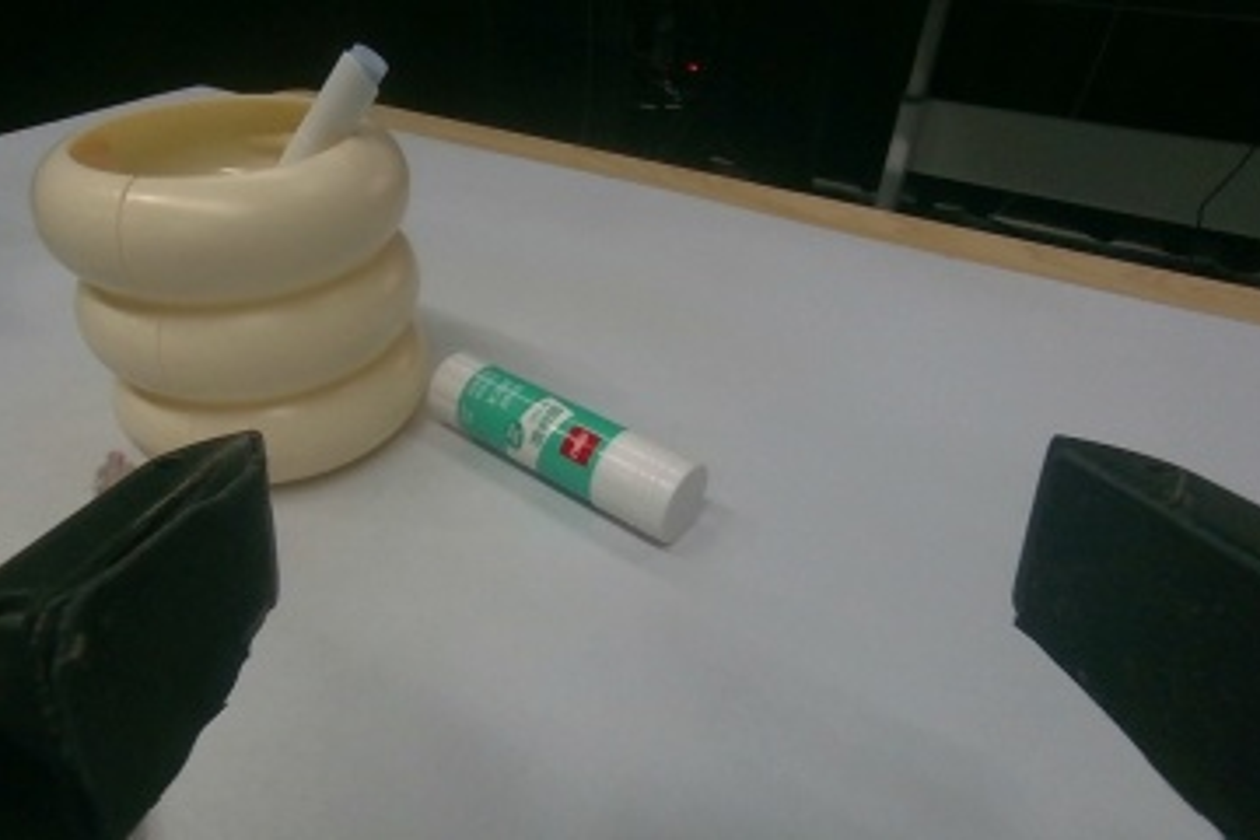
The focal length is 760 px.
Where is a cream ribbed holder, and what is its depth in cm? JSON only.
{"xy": [239, 257], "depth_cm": 19.0}
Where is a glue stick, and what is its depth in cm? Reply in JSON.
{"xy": [558, 439], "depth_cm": 23.2}
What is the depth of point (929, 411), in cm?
27.8
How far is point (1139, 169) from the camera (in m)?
1.379
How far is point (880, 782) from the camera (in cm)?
16.8
